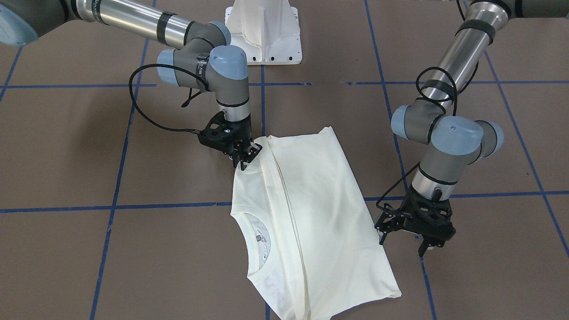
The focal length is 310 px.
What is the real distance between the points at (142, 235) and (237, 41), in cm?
69.3
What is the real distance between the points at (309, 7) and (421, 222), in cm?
92.2
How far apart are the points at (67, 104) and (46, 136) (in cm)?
11.5
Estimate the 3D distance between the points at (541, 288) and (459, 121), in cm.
56.7
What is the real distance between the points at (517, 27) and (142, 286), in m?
1.540
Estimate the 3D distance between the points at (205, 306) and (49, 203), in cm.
49.9
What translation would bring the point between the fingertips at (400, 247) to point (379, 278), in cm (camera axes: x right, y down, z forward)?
-3.7, 8.7, 3.9
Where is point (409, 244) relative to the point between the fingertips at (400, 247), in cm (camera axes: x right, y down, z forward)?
5.9, 1.6, 9.1
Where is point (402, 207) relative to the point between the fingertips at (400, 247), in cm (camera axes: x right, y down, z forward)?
-1.9, -10.3, -6.4
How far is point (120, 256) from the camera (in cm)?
75.8
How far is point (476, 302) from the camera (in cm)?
75.3
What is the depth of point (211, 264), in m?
0.759
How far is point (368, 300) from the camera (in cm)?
73.0
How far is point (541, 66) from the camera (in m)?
1.086
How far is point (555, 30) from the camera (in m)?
1.173
